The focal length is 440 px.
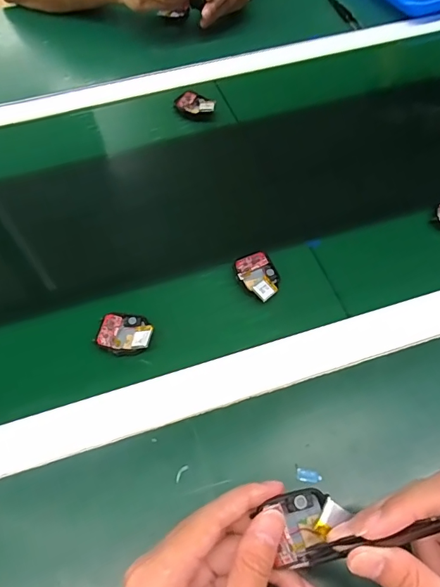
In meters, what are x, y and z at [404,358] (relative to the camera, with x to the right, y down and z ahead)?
(0.157, 0.055, 0.371)

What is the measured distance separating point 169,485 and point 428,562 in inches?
6.94

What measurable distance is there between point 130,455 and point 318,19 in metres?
0.69

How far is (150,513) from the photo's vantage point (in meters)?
0.32

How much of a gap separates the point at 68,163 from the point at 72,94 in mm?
119

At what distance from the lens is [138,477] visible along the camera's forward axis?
331 mm

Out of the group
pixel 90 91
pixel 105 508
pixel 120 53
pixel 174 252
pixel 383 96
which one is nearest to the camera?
pixel 105 508

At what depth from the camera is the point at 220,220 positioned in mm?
540

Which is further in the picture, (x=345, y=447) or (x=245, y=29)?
(x=245, y=29)

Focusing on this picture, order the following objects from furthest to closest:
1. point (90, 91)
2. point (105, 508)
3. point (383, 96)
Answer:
point (383, 96) > point (90, 91) > point (105, 508)

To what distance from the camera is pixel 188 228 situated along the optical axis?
53.2cm

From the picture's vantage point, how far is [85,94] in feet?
1.93

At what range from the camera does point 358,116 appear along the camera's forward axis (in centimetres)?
126.9

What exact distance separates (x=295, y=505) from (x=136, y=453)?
13.2 centimetres

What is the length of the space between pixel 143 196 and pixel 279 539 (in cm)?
40.6

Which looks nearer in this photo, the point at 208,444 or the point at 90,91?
the point at 208,444

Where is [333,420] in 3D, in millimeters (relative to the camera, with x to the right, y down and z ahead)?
(91, 101, 350)

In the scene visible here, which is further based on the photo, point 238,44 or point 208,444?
point 238,44

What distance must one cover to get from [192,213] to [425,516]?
0.40 meters

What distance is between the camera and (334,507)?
0.842 ft

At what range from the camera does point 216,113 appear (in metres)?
0.56

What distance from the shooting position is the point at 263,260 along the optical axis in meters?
0.43

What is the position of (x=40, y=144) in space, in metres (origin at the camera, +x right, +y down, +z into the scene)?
(-0.227, -0.189, 0.551)
